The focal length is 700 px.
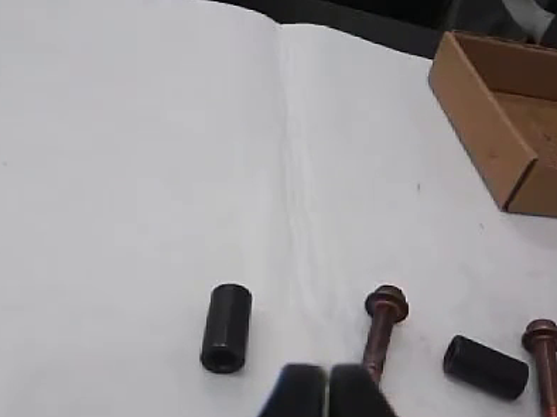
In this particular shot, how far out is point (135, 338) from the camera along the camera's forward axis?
0.894ft

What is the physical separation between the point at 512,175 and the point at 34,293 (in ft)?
0.878

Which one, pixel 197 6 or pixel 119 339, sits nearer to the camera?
pixel 119 339

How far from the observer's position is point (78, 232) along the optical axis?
0.307 m

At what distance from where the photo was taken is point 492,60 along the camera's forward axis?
521mm

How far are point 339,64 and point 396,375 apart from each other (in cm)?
26.5

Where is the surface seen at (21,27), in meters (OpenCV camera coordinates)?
(-0.147, -0.104, 0.416)

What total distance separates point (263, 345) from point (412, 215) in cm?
13.7

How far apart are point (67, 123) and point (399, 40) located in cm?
30.0

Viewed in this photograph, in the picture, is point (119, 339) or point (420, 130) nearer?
point (119, 339)

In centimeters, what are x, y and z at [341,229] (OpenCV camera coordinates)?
(3.2, 1.1, 35.6)

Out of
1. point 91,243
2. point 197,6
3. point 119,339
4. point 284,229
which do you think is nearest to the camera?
point 119,339

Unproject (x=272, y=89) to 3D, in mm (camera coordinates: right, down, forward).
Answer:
(-4, -75, 442)

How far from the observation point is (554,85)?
0.544 metres

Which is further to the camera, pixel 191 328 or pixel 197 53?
pixel 197 53

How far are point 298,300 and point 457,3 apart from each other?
1.922 meters

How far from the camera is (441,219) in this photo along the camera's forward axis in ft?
1.271

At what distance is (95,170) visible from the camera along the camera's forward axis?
34.0 cm

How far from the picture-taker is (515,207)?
40.8 centimetres

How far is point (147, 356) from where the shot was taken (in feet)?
0.877

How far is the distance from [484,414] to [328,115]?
0.710ft

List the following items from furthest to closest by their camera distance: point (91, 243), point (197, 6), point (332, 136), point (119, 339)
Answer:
1. point (197, 6)
2. point (332, 136)
3. point (91, 243)
4. point (119, 339)

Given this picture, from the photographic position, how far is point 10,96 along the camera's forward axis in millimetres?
365
